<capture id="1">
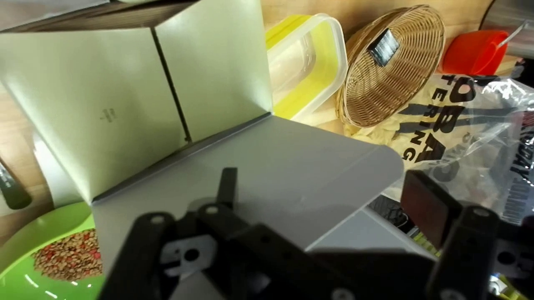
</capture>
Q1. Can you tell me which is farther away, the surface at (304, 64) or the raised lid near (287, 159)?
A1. The surface at (304, 64) is the farther one.

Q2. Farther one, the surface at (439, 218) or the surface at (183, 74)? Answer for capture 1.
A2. The surface at (183, 74) is more distant.

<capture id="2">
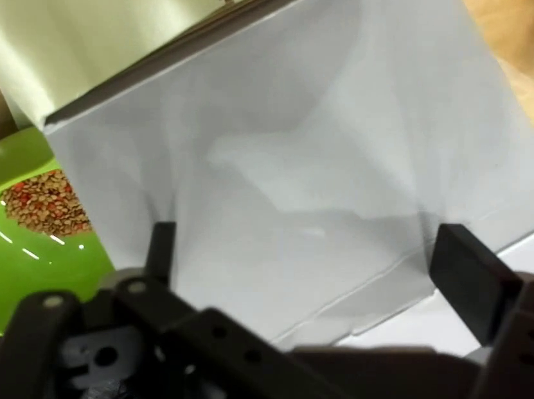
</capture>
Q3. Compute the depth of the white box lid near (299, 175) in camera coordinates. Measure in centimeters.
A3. Depth: 16.7 cm.

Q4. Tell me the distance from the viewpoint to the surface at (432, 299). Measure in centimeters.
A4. Roughly 17.2 cm from the viewpoint.

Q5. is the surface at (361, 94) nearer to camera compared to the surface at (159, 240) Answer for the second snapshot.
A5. no

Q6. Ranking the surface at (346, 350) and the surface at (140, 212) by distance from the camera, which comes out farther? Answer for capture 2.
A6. It's the surface at (140, 212).

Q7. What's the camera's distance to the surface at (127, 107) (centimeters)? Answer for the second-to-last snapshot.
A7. That's 18.6 cm.

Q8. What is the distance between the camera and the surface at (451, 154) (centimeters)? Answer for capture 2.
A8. The surface at (451, 154) sits about 17.3 cm away.

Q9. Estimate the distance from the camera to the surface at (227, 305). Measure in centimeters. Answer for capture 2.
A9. Its depth is about 16.3 cm.

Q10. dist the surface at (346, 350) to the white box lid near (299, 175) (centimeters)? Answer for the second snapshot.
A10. I get 7.9 cm.

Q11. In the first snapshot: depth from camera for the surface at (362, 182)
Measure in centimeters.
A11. That's 16.5 cm.

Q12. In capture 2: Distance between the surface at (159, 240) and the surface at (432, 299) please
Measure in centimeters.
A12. Roughly 9.9 cm in a straight line.

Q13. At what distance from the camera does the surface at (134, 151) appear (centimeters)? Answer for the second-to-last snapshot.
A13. It's roughly 20.2 cm from the lens.

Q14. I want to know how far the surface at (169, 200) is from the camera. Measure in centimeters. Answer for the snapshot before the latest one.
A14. Somewhere near 18.5 cm.

